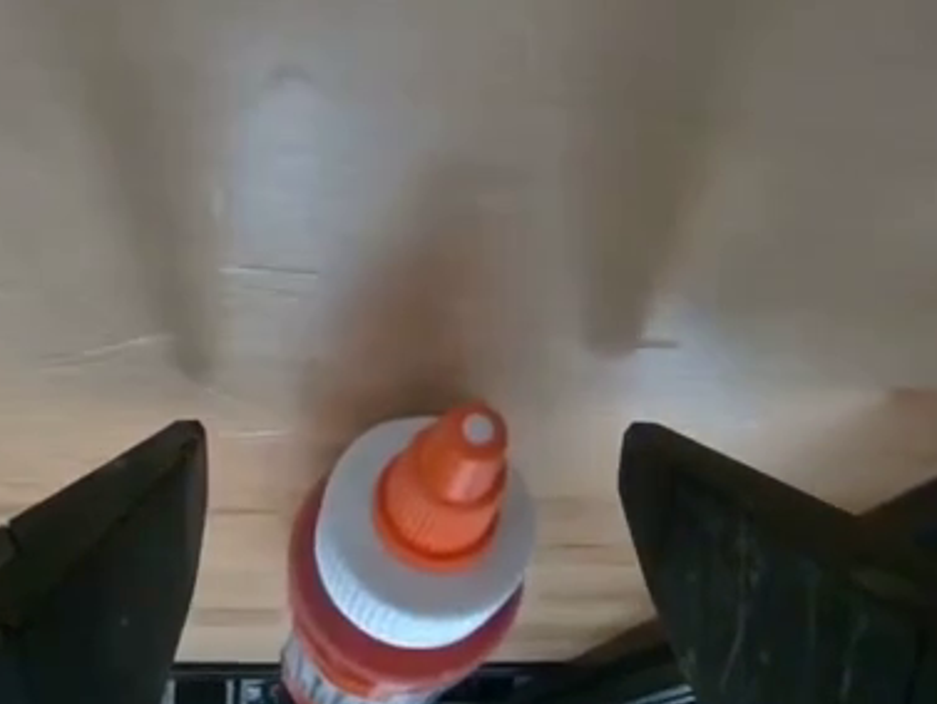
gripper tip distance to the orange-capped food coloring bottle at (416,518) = 1.6 centimetres
